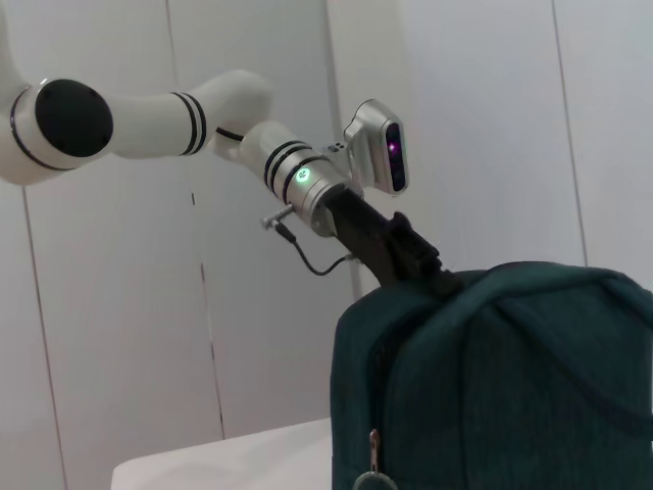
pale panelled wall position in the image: [102, 307]
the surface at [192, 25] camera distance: 5.0 ft
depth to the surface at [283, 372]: 5.1 ft
